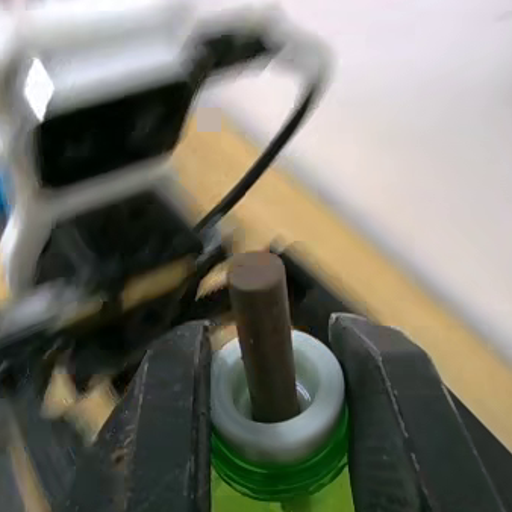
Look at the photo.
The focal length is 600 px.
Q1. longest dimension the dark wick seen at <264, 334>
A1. Probably 0.026 meters.

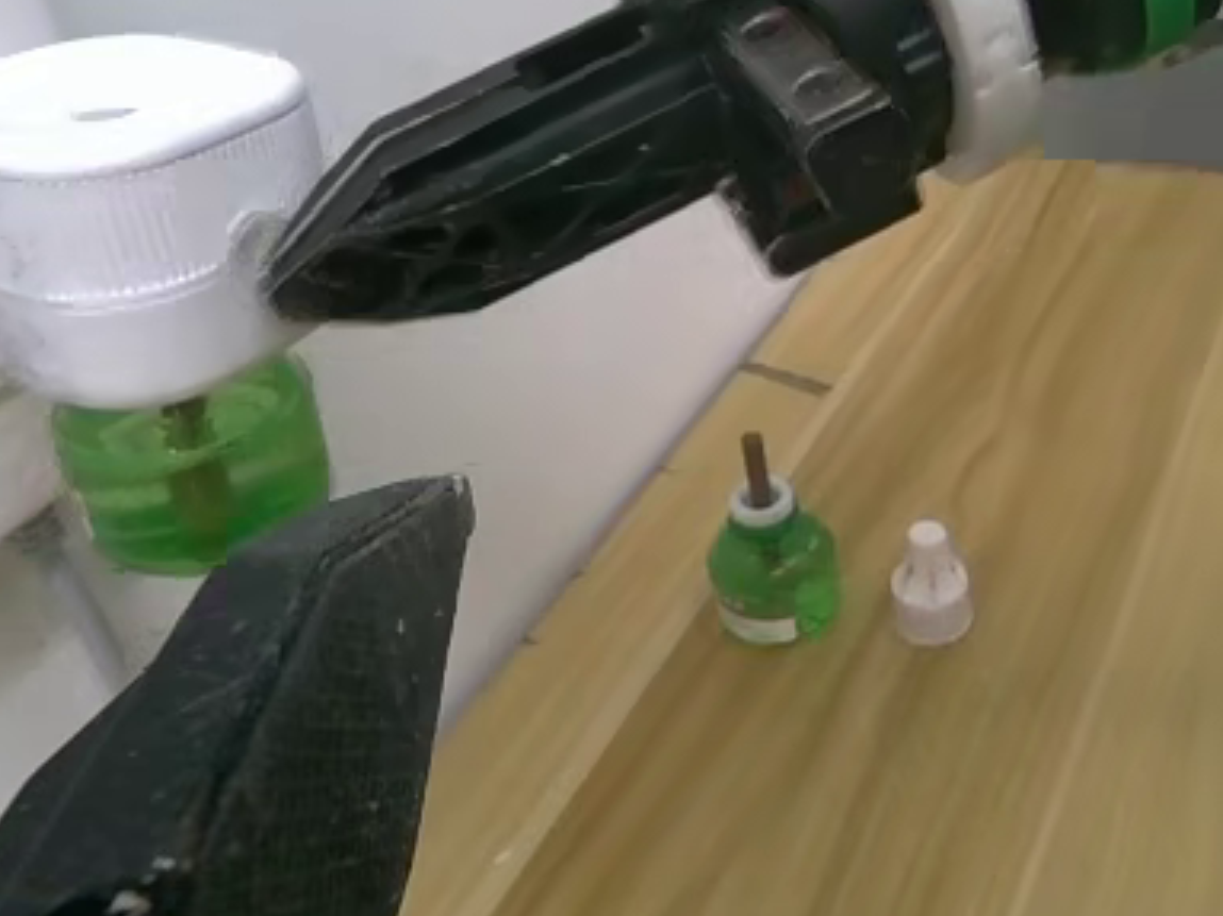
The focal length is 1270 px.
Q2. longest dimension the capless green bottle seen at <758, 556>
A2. Probably 0.073 meters.

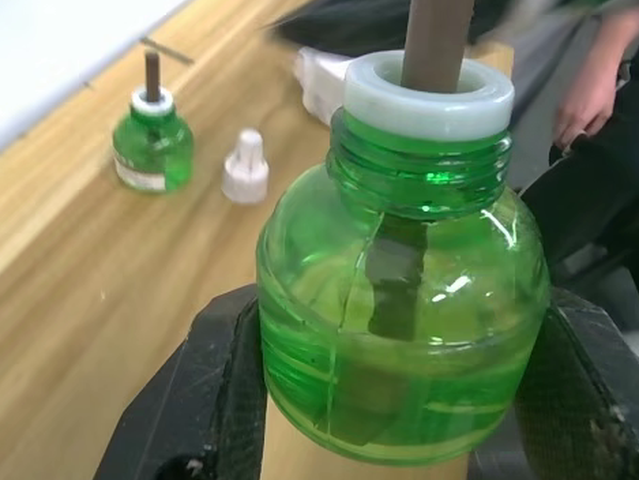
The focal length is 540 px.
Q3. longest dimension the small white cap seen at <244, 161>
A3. Probably 0.043 meters.

